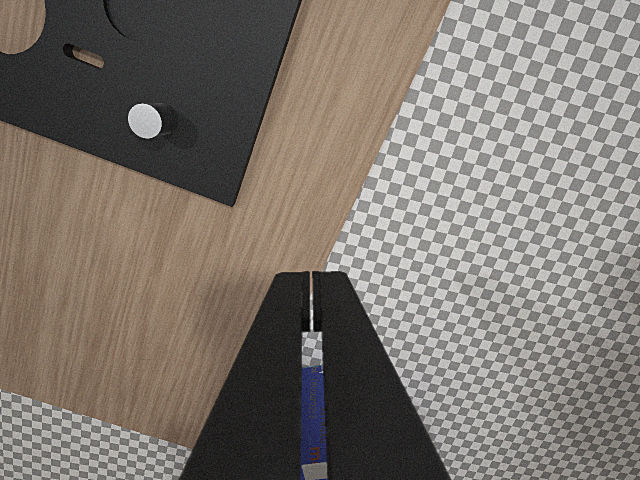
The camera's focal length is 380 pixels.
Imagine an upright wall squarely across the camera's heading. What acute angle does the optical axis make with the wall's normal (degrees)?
Approximately 70°.
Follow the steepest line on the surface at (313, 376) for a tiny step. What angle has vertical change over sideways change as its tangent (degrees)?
Approximately 90°.
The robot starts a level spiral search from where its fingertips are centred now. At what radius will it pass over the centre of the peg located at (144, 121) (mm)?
Approximately 97 millimetres.
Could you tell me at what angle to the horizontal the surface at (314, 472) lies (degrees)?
Approximately 0°.
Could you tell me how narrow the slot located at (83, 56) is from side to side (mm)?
Approximately 7 millimetres.
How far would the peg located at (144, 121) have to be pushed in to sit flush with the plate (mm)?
Approximately 25 millimetres.
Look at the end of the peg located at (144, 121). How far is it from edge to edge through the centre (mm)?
Approximately 18 millimetres.
